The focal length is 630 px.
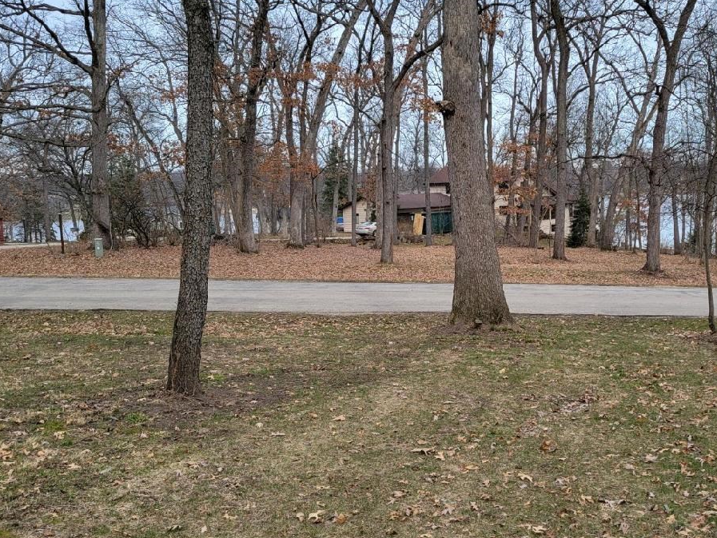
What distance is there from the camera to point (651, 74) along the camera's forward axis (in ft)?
88.2

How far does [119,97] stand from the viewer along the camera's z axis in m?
25.4

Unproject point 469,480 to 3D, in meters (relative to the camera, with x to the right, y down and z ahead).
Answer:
(0.79, 1.49, 4.39)

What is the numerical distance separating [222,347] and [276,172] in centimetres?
1829

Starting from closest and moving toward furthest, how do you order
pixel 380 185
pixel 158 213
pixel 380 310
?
pixel 380 310 → pixel 380 185 → pixel 158 213

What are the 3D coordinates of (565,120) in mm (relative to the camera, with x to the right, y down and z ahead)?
(8224, -5897, 24421)

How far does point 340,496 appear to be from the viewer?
4223 mm

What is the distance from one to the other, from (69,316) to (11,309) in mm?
1506

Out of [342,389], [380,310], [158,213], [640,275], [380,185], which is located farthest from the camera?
[158,213]

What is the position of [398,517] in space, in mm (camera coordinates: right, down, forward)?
(256, 1551, 3929)

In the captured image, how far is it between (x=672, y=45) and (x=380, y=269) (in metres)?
10.5

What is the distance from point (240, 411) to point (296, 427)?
66 cm

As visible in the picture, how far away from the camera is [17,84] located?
75.1 ft

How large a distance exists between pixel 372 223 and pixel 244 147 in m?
28.9

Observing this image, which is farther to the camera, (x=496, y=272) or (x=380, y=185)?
(x=380, y=185)

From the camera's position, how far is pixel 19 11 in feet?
68.5

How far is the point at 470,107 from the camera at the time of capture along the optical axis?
28.3 ft

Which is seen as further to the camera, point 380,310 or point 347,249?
point 347,249

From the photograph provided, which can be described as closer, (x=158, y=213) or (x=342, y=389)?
(x=342, y=389)

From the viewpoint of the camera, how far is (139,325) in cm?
1017

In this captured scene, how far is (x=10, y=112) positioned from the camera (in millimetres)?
20281

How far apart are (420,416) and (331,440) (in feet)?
3.06

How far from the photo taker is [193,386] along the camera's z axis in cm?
620
